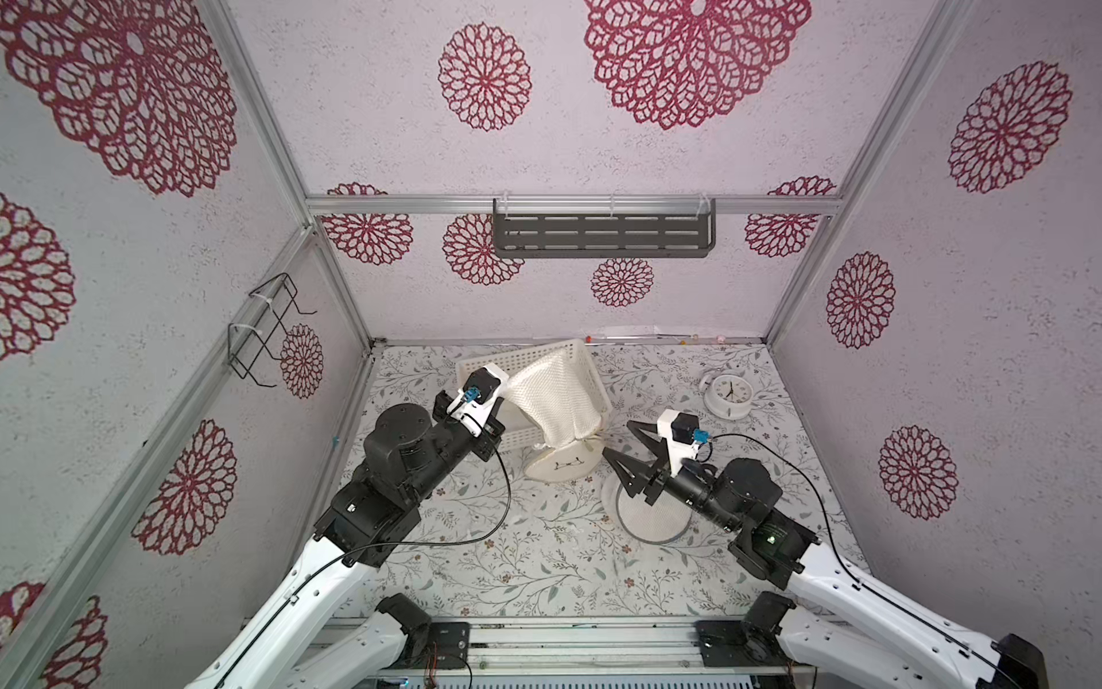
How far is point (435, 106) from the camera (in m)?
0.818
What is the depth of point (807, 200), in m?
0.971
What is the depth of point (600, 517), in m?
0.904
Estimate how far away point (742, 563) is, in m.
0.558
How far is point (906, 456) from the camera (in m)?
0.816
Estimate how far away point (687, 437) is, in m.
0.553
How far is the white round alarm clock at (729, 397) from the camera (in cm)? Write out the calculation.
Actual span: about 11.6 cm
Edges: (705, 397), (753, 397)
Apparent span = 753 - 705 = 48 px
Focal length: about 430 px
Distance from the camera = focal length * actual span / apparent span = 430 * 11.6 / 48 = 103.9 cm
